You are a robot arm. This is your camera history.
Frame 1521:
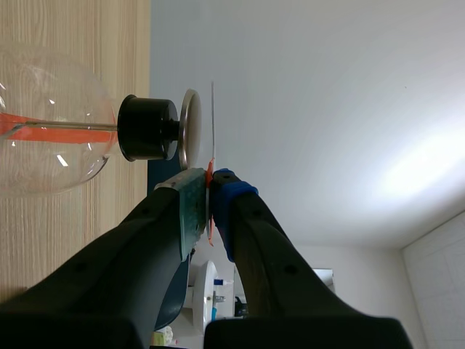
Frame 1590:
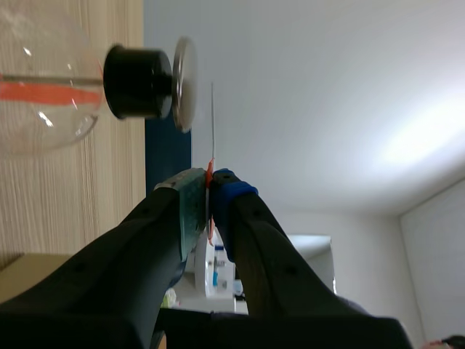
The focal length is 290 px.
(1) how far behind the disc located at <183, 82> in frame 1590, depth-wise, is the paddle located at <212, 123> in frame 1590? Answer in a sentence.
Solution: That's about 1.43 m.
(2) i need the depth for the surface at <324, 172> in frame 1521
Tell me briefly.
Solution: Somewhere near 1.68 m.
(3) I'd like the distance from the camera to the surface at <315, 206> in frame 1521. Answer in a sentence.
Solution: I'd say 2.06 m.
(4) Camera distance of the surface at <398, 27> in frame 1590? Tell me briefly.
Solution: 1.00 m or so.
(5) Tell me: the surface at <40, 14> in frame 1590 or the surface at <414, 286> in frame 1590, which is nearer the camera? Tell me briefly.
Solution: Going with the surface at <40, 14> in frame 1590.
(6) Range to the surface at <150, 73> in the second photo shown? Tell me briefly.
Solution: Approximately 0.14 m.
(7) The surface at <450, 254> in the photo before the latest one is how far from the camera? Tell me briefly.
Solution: Looks like 2.13 m.
